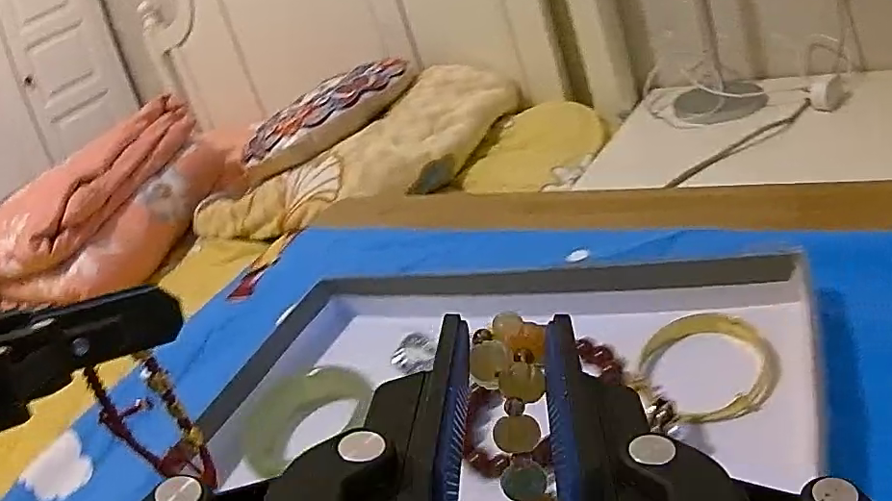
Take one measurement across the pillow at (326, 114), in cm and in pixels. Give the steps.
True size ~ 37.6 cm
Edge pixels: (242, 169), (407, 62)
Size in pixels = sqrt((407 - 242)**2 + (169 - 62)**2) = 197 px
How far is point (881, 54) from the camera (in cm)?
82.7
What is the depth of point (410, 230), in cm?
45.7
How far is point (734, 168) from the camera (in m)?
0.708
